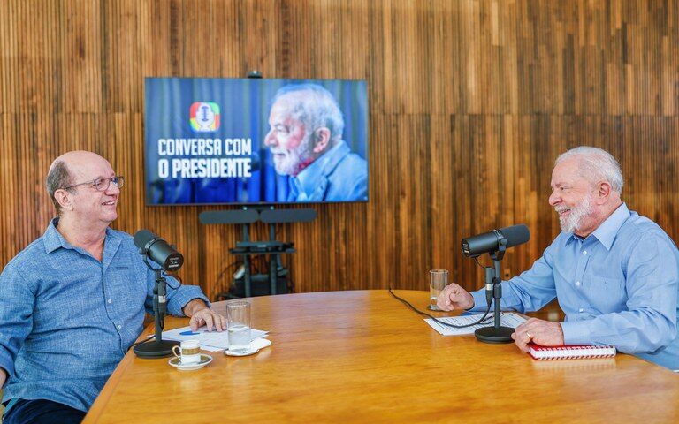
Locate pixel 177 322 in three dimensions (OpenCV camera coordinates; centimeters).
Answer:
(-56, 38, 210)

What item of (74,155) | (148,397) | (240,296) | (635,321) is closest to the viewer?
(148,397)

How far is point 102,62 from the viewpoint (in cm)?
440

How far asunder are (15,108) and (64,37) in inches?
24.1

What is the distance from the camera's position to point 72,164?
214 cm

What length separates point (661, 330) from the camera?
1.66m

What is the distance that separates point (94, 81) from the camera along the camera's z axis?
441 centimetres

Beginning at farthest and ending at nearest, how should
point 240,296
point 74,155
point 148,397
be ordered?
point 240,296 → point 74,155 → point 148,397

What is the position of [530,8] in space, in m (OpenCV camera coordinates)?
(1.56, -1.66, 4.98)

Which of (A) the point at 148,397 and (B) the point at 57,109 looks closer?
(A) the point at 148,397

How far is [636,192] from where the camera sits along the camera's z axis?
5227 millimetres

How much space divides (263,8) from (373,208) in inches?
68.2

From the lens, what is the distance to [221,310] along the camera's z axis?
90.0 inches

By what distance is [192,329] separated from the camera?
76.7 inches

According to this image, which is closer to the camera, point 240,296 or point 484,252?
point 484,252

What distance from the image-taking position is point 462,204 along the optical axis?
194 inches

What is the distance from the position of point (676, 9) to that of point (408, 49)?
244 centimetres

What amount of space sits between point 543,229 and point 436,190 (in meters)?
0.98

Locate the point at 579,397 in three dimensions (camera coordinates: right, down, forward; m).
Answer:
(0.52, 0.40, 1.31)

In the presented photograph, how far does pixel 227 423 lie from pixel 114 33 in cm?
390

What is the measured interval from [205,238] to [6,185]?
1.43m

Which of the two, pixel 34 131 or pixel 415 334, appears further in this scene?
pixel 34 131

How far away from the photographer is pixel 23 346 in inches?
75.9
